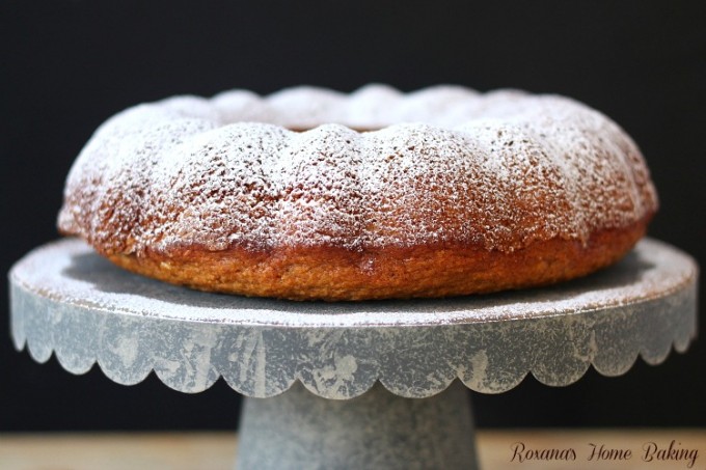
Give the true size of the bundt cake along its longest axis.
0.245 m
